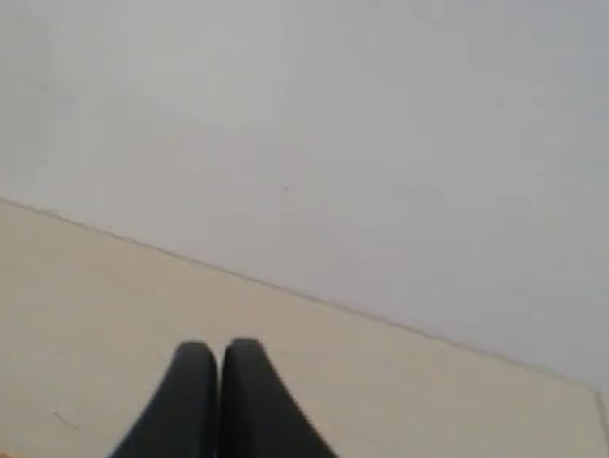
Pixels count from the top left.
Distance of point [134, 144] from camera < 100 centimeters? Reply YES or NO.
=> YES
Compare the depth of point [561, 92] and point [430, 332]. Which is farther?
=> Point [430, 332]
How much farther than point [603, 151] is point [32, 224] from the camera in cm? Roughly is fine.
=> Approx. 13 centimeters
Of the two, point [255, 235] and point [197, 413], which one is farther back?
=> Point [255, 235]
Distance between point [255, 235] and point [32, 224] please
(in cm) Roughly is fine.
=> Approx. 24 centimeters
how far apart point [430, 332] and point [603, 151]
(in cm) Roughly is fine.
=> Approx. 26 centimeters
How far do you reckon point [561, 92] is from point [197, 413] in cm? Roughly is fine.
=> Approx. 61 centimeters
